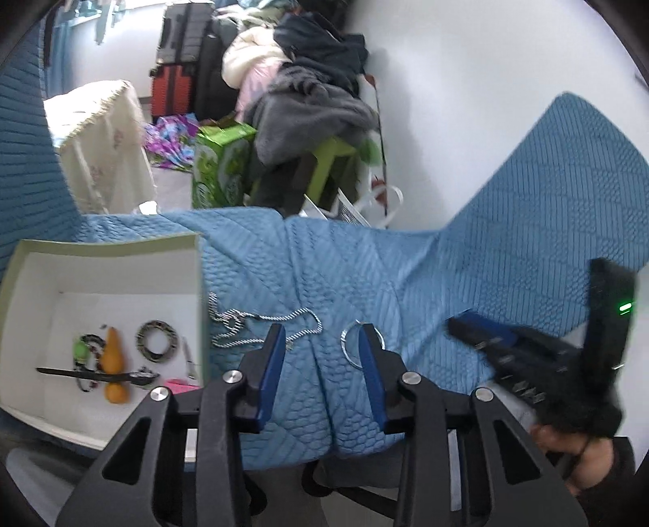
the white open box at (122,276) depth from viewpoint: 20 cm
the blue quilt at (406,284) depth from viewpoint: 40 cm
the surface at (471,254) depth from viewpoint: 45 cm
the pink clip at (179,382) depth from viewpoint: 20 cm
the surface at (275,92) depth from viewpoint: 58 cm
